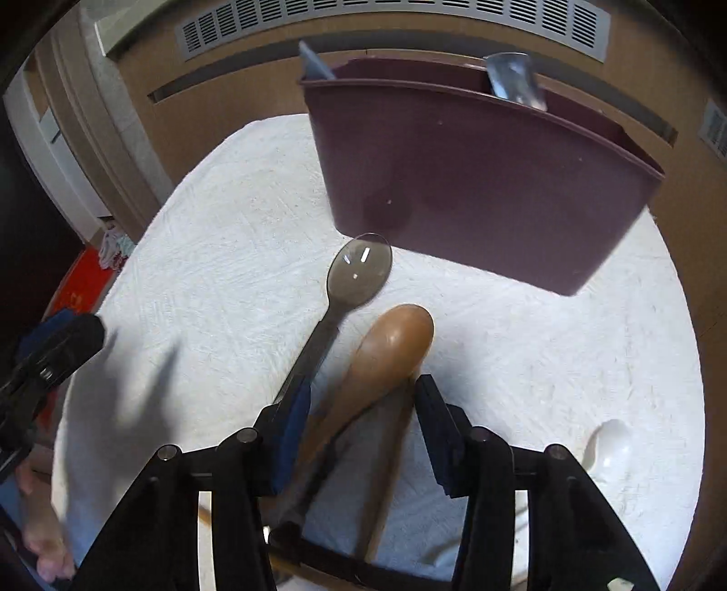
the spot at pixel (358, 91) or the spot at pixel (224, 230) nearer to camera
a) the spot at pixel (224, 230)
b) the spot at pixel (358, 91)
b
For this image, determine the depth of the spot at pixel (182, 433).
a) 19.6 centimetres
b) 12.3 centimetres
b
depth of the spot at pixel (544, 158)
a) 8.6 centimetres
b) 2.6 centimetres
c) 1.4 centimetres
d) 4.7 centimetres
a
